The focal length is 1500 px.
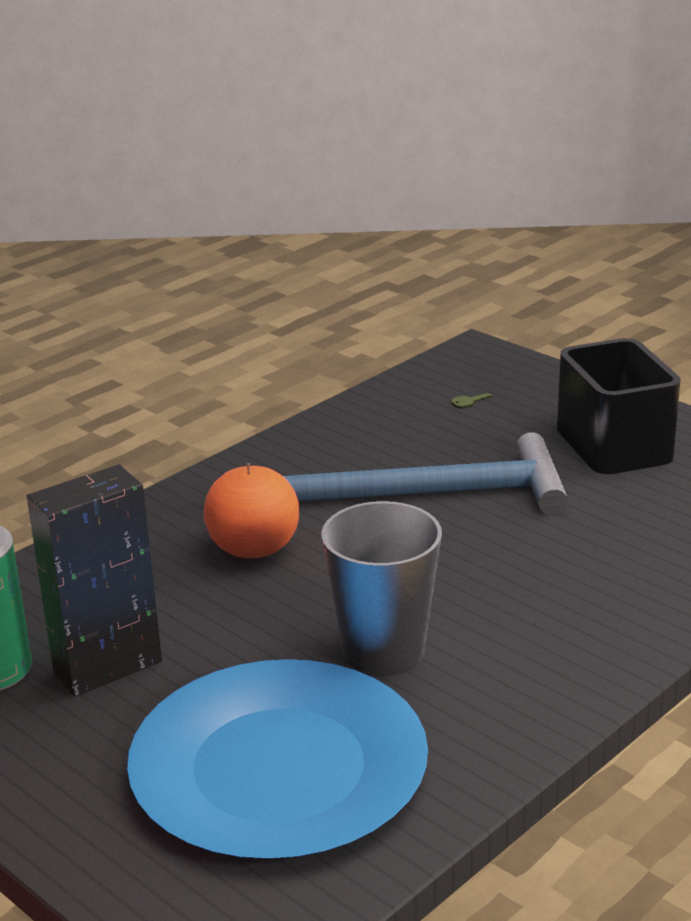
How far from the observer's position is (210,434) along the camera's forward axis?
3100 millimetres

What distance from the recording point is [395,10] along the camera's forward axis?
3.81 metres

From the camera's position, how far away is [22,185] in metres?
4.03

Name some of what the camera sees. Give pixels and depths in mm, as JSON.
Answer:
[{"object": "hammer", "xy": [444, 478], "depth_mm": 1397}, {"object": "cup", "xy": [382, 592], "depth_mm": 1119}]

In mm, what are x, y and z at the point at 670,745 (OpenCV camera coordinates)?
(480, 420, 2216)

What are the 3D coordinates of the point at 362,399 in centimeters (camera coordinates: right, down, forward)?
(1.8, -6.4, 158.5)

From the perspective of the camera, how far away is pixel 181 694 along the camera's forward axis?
1133 mm

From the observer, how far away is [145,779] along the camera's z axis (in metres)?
1.05

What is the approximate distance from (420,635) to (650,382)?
44.1 cm

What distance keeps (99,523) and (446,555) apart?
34.6 centimetres

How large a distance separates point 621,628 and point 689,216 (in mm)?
3063

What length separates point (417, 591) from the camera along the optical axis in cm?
113.1

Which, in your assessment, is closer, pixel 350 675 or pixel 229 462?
pixel 350 675

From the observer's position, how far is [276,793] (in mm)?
1051

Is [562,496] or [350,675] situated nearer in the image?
[350,675]

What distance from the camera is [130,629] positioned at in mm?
1162

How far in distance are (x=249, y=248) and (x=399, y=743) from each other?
119.88 inches

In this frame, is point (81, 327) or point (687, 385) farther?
point (81, 327)
